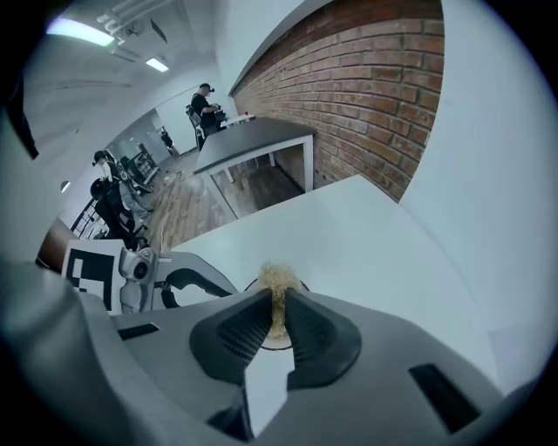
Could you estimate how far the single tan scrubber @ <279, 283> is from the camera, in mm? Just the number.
111
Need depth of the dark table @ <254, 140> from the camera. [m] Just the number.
0.76
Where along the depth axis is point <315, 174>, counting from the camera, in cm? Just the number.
101
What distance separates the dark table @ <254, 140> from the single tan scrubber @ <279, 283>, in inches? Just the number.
35
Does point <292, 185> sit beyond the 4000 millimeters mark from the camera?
No.
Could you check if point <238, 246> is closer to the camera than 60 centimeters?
Yes.
